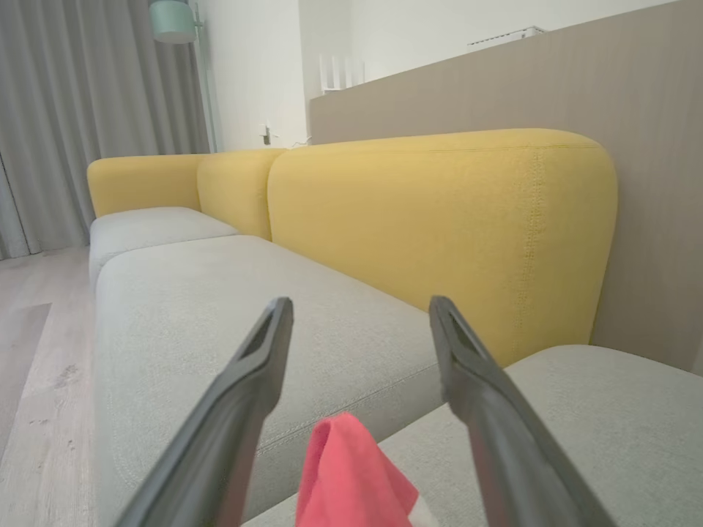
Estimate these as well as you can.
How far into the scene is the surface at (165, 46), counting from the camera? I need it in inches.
About 112.9 inches.
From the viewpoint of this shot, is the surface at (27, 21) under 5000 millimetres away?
Yes.
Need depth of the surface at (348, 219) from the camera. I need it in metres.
About 0.967 metres.
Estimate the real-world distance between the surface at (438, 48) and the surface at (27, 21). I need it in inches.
About 112.7 inches.
